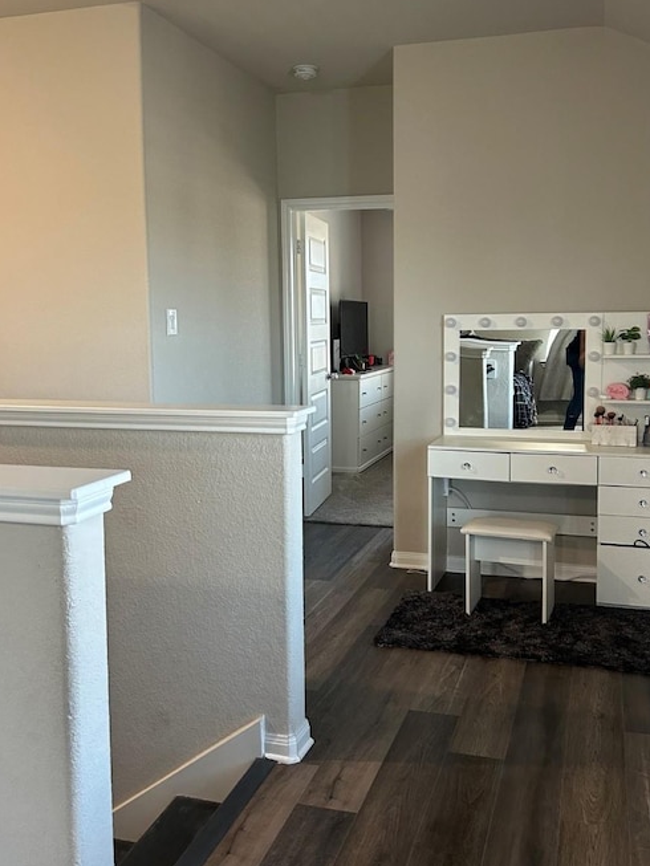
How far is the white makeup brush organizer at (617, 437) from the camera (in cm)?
381.2
